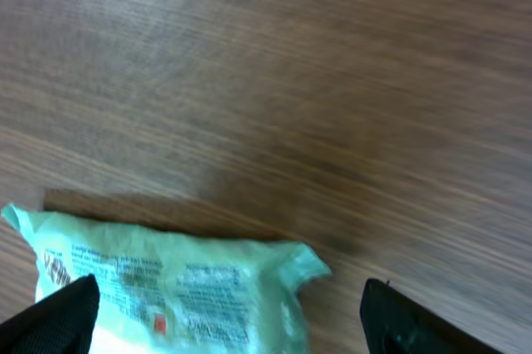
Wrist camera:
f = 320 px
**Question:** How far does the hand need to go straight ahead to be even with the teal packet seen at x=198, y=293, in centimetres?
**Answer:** Around 1.2 centimetres to go.

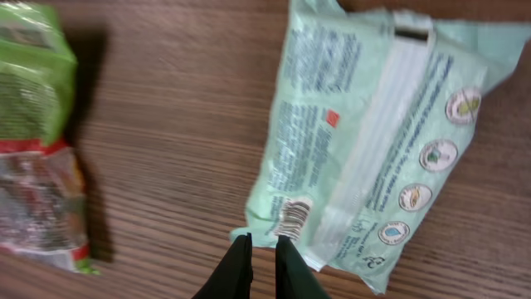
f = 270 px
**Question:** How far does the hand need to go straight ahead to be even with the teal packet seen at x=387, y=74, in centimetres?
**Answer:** Around 2.1 centimetres to go.

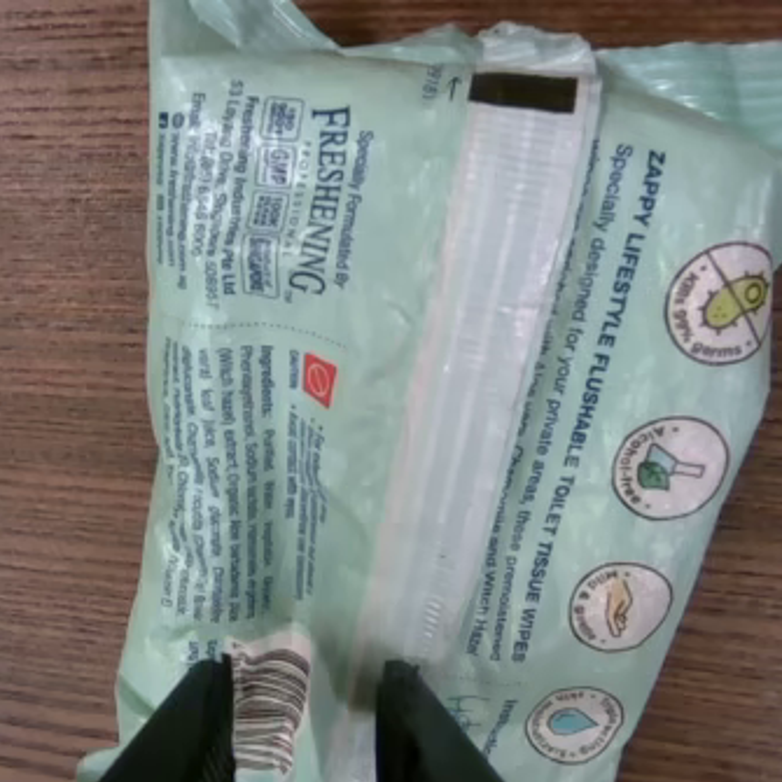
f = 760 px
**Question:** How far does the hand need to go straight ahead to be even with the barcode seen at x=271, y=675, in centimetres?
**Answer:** Around 0.9 centimetres to go.

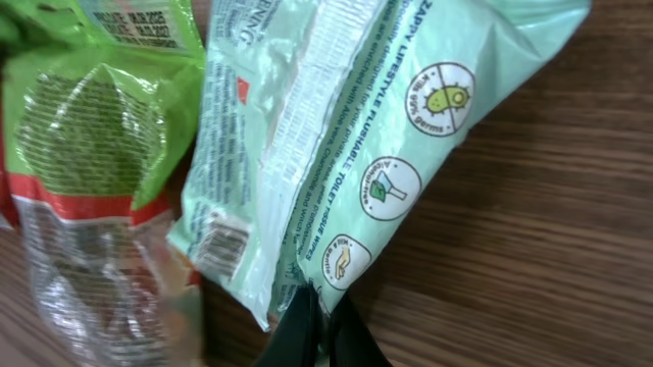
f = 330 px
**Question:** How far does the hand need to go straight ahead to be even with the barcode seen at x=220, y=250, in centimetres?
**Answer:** Around 1.1 centimetres to go.

